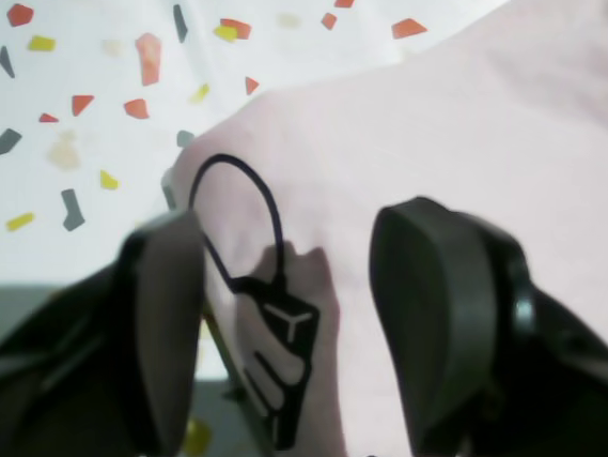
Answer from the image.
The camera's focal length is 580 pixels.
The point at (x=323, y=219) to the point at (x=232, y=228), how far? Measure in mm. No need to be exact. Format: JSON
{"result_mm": 29}
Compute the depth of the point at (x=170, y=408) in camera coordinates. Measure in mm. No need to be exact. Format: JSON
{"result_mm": 94}
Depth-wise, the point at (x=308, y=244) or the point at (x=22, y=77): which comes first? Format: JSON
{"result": "point at (x=308, y=244)"}
